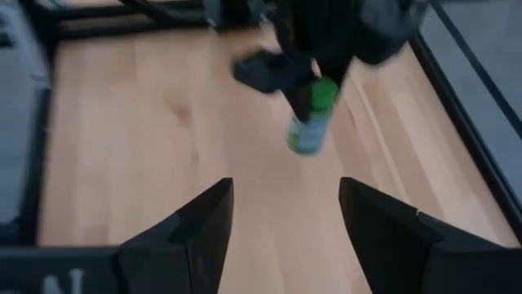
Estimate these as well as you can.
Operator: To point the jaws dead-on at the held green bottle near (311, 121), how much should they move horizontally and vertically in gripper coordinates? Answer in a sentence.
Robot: Go 0.050 m right and 0.029 m down.
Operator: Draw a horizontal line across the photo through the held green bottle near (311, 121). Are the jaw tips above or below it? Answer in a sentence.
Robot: In the photo, the jaw tips are below the held green bottle near (311, 121).
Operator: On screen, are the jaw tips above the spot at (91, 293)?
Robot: Yes.
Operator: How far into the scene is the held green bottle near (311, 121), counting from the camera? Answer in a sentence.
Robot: Its depth is about 0.322 m.
